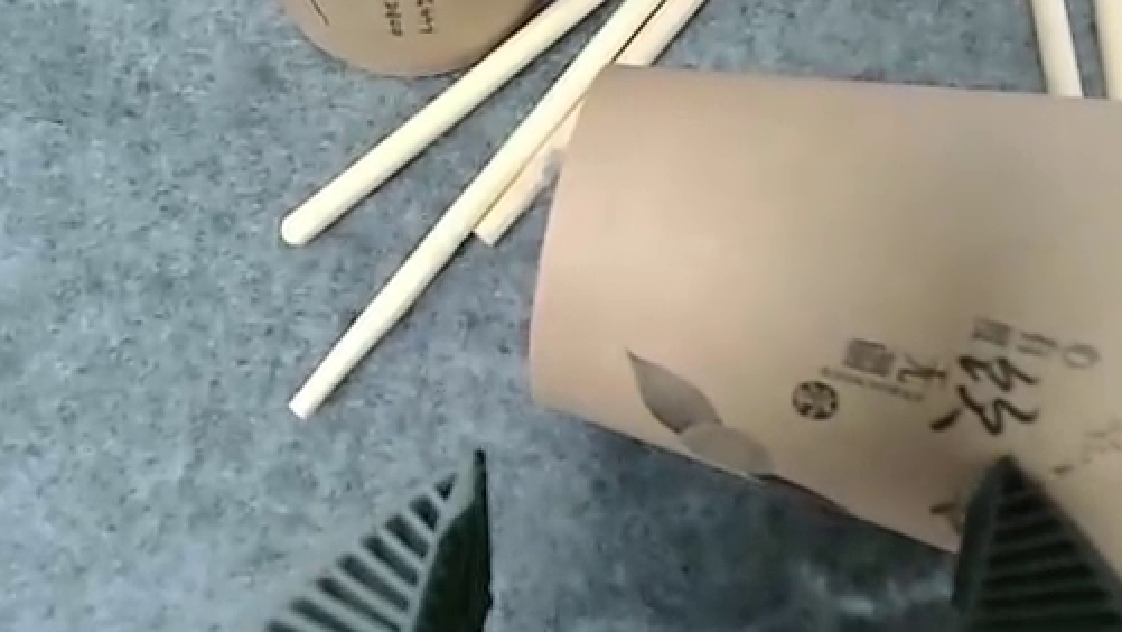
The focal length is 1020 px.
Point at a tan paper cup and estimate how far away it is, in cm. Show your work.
Pixel: (854, 292)
Opposite edges: (914, 537), (933, 89)
Size in the image = sqrt((933 - 914)^2 + (537 - 89)^2) = 448 px
Physical size: about 5.6 cm
Distance = focal length * physical size / size in the image = 1020 * 5.6 / 448 = 12.8 cm
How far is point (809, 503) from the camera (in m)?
0.165
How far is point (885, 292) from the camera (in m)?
0.116
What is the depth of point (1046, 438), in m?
0.112
